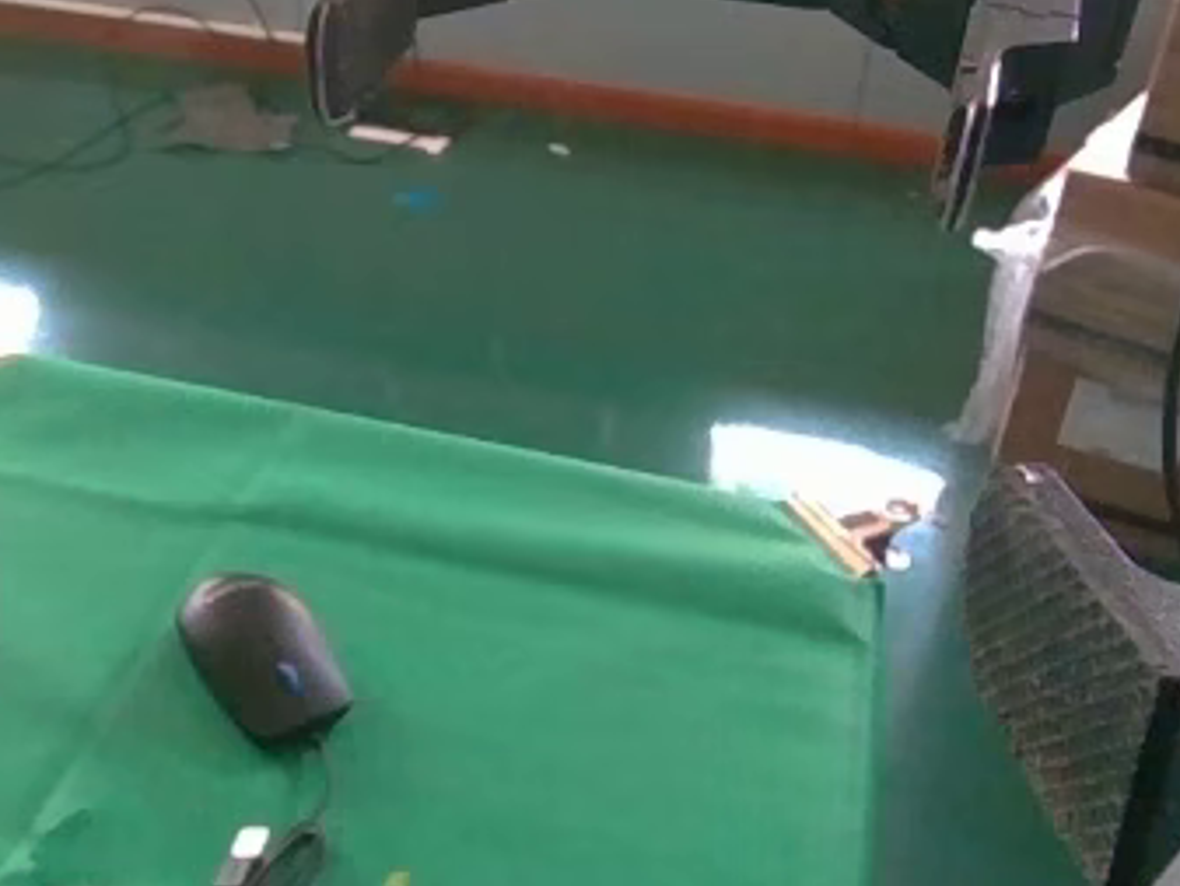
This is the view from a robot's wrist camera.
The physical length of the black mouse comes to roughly 92 millimeters.
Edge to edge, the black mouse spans 61 millimeters.
